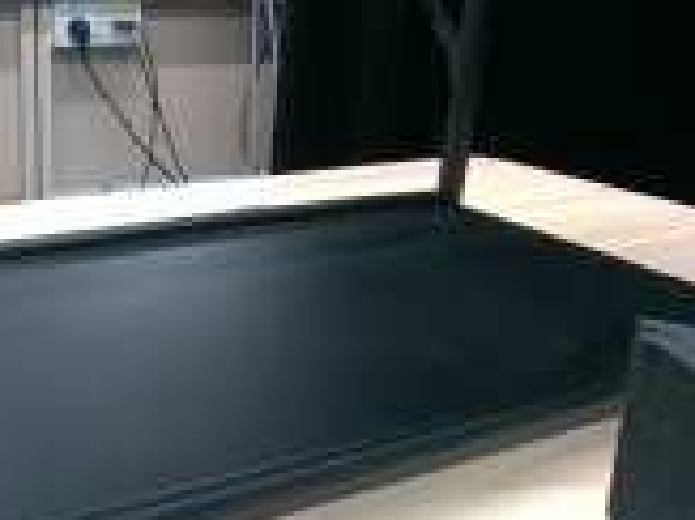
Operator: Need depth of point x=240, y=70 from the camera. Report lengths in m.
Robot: 1.793
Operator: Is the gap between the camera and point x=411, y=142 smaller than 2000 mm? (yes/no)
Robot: Yes.
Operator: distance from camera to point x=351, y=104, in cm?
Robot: 140.4
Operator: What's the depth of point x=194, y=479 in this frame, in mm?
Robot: 246
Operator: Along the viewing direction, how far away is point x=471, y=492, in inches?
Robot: 11.5
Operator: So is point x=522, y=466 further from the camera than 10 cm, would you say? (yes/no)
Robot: Yes.
